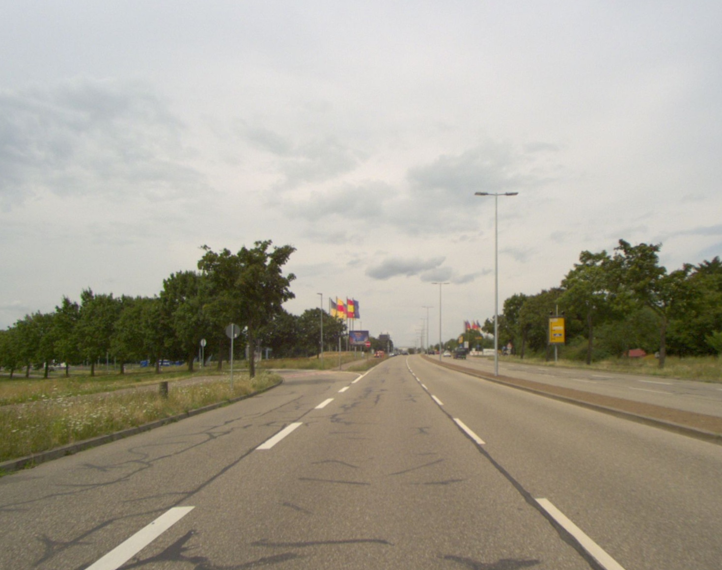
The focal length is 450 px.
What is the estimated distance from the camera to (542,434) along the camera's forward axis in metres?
7.92

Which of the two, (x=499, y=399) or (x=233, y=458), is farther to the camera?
(x=499, y=399)

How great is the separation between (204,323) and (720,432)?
42.0 m

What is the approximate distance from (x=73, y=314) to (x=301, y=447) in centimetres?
8426

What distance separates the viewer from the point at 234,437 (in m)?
9.40

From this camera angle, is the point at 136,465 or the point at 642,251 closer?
the point at 136,465

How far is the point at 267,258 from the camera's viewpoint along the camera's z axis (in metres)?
25.6

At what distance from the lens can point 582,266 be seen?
42.0 metres

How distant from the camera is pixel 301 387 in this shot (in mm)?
23982

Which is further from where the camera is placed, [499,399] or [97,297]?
[97,297]

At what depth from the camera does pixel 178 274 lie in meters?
54.6

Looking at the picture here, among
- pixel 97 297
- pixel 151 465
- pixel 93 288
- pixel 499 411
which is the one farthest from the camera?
pixel 93 288

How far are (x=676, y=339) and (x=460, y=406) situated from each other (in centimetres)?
6486

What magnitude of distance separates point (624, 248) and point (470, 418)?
26.6 metres

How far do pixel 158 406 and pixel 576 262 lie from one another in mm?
40477

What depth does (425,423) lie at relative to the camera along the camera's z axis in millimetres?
9650

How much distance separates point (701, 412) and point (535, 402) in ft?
13.3

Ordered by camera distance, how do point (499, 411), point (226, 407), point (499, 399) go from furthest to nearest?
point (226, 407) > point (499, 399) > point (499, 411)

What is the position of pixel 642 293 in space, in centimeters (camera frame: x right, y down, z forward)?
(1912, 61, 2953)

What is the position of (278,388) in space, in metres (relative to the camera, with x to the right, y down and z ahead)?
(-4.46, 5.69, 24.16)

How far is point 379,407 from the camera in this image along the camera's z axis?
13491mm

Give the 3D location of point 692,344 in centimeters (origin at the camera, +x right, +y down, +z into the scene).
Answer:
(4693, 835, 6021)

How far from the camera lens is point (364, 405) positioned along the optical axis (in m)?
14.3
